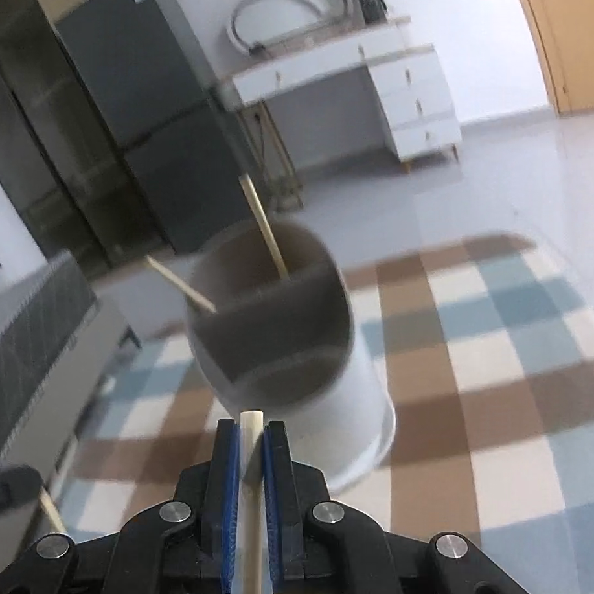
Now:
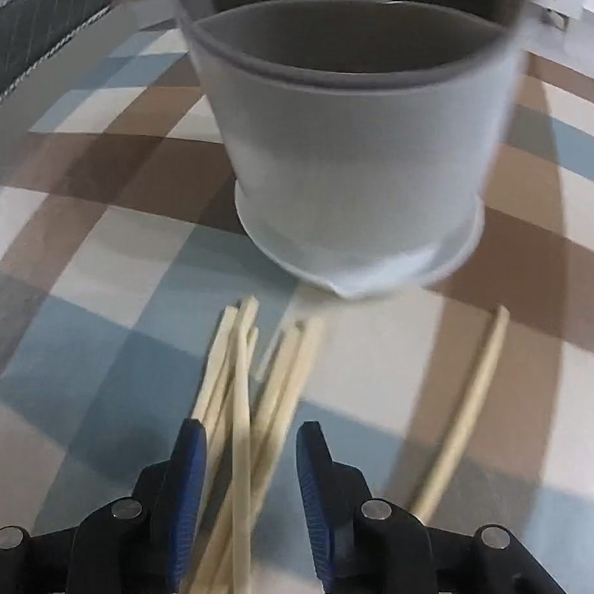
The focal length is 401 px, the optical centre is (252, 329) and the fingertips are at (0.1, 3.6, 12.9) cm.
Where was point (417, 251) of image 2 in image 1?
[368, 447]
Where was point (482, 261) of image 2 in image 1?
[406, 437]
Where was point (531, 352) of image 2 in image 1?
[452, 470]
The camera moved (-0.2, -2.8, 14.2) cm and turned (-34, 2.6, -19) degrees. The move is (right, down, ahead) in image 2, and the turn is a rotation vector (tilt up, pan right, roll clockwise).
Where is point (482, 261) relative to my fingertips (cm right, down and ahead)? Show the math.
In image 1: (406, 437)
Lens distortion: too large to triangulate
Depth ≈ 16.0 cm
Right of the camera ≈ 10.5 cm
Down from the camera ≈ -3.1 cm
Offset = (right, down, depth) - fingertips = (10.5, -3.1, 16.0) - (0.1, 3.6, 12.9) = (10.4, -6.7, 3.1) cm
Between the fingers? no
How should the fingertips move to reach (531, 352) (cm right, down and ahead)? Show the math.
In image 1: (452, 470)
Lens distortion: too large to triangulate
Depth ≈ 13.9 cm
Right of the camera ≈ 11.8 cm
Down from the camera ≈ 1.0 cm
Offset = (right, down, depth) - fingertips = (11.8, 1.0, 13.9) - (0.1, 3.6, 12.9) = (11.7, -2.6, 1.0) cm
Between the fingers? no
